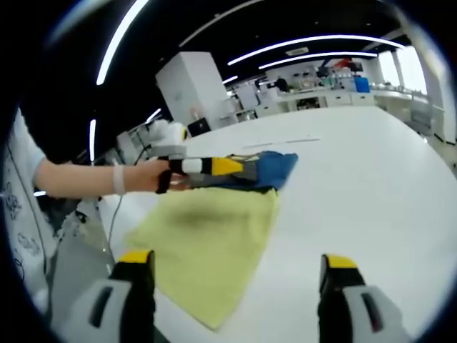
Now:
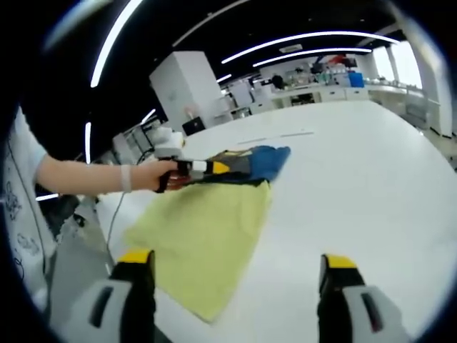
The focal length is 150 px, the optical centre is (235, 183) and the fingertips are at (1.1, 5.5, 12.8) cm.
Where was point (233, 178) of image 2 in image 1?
[239, 184]
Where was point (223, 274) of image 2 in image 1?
[229, 281]
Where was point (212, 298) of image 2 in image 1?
[216, 304]
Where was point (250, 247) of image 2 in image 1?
[257, 255]
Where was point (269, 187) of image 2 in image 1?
[277, 195]
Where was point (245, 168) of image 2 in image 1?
[252, 174]
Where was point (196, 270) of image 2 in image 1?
[199, 276]
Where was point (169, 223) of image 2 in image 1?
[172, 227]
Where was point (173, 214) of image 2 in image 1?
[176, 218]
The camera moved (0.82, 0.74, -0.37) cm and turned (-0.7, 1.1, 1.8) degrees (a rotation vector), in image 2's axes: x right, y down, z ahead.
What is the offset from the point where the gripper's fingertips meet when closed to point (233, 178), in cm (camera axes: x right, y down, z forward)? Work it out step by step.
In image 1: (239, 184)
Lens distortion: small
Without the rotation = (239, 184) rotated by (0.7, -1.1, -1.8) degrees = (236, 182)
Disparity in y = 182 − 178 = 4 px, too small to triangulate
Estimated depth ≈ 34.4 cm
Right of the camera = (x − centre x) × depth ÷ focal length = (233 − 235) × 34.4 ÷ 150 = -0.5 cm
Down from the camera = (y − centre y) × depth ÷ focal length = (178 − 183) × 34.4 ÷ 150 = -1.1 cm
From the fingertips = (right, down, depth) − fingertips = (-0.5, -1.1, 34.4) − (1.1, 5.5, 12.8) = (-1.6, -6.6, 21.6) cm
Between the fingers? no
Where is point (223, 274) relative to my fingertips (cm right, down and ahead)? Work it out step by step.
In image 1: (229, 281)
Lens distortion: too large to triangulate
Estimated depth ≈ 16.8 cm
Right of the camera ≈ -1.5 cm
Down from the camera ≈ 11.7 cm
From the fingertips = (right, down, depth) − fingertips = (-1.5, 11.7, 16.8) − (1.1, 5.5, 12.8) = (-2.6, 6.2, 4.0) cm
Between the fingers? no
